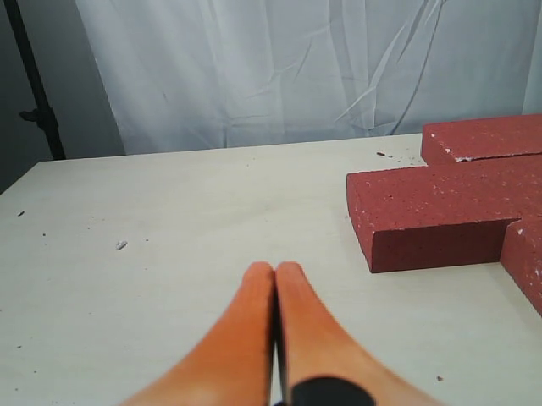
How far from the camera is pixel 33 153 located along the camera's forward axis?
0.774m

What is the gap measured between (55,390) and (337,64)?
0.564m

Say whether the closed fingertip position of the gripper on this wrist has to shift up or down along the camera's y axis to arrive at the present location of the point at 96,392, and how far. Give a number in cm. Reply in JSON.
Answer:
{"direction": "down", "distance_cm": 12.2}

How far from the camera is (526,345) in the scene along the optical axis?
315 millimetres

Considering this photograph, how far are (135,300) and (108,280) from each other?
0.157 ft

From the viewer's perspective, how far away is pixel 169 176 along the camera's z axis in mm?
621

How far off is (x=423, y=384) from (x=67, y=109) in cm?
69.1

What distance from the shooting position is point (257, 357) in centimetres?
7.2

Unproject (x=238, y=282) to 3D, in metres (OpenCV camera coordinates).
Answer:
(-0.030, 0.095, 0.402)

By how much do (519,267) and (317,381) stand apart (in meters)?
0.371

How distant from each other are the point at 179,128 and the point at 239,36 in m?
0.187

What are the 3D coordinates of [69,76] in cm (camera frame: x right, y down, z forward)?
(-33.5, -18.1, 70.6)

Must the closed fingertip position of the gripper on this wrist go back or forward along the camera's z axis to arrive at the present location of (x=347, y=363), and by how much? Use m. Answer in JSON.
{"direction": "back", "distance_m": 0.051}

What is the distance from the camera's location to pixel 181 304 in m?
0.383

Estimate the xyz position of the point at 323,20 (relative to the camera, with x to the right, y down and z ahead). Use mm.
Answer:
(81, -248, 636)

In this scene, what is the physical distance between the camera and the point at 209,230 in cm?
48.5

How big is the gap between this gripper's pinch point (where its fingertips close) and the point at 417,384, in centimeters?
22.9

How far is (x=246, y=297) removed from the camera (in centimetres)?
9.4

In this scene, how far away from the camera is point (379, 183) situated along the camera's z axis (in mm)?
450

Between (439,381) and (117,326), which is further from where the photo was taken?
(117,326)

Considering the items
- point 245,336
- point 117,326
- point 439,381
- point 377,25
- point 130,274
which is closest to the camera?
point 245,336

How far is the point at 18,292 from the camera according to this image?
0.419 metres

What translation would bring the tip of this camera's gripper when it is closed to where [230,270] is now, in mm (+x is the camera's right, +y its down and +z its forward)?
(-41, 55, 300)

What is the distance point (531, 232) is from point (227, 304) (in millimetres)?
270

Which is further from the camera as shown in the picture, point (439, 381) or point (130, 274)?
point (130, 274)

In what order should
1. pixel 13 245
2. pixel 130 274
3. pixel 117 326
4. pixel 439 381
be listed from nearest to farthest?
pixel 439 381 → pixel 117 326 → pixel 130 274 → pixel 13 245

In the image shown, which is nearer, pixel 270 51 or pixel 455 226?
pixel 455 226
